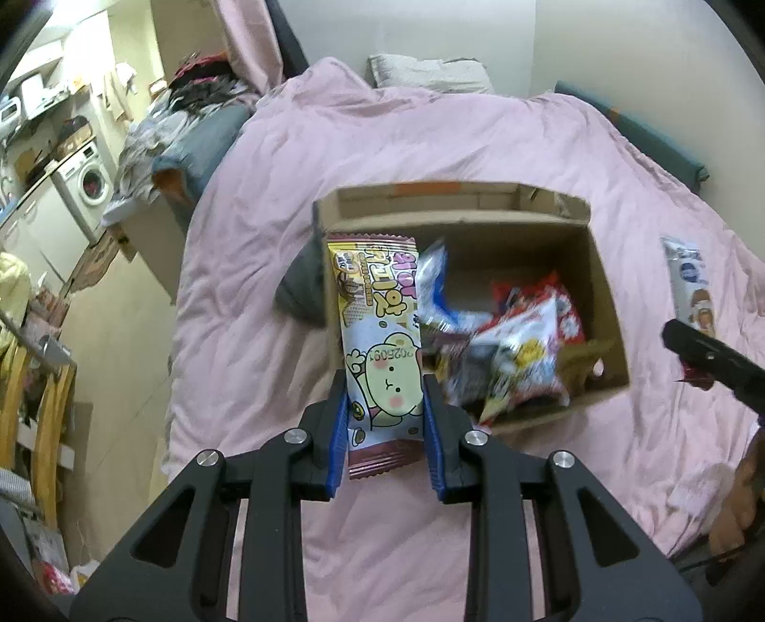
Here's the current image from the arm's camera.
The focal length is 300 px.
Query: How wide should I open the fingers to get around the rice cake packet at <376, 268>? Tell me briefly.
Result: roughly 0.028 m
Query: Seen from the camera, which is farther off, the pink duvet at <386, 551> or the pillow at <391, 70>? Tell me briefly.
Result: My answer is the pillow.
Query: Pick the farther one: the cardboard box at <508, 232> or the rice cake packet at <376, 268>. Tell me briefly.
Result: The cardboard box is further away.
